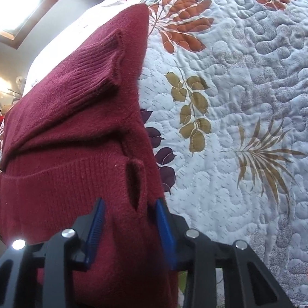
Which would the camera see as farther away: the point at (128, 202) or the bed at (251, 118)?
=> bed at (251, 118)
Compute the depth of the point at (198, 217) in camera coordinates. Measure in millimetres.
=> 162
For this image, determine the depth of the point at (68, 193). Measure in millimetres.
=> 137
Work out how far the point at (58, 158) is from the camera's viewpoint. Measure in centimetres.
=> 16.0
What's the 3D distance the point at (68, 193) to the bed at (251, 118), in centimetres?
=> 21.4
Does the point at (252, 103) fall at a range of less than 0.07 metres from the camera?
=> No.
